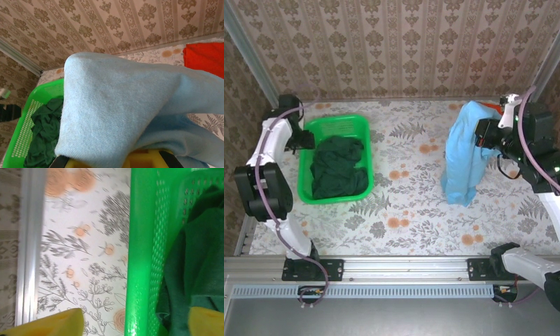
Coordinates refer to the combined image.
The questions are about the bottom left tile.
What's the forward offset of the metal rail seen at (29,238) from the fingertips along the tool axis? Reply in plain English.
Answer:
The fingertips would draw even with the metal rail seen at (29,238) after a forward move of 163 mm.
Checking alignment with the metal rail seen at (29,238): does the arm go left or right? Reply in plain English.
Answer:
To center on the metal rail seen at (29,238), the arm must translate left.
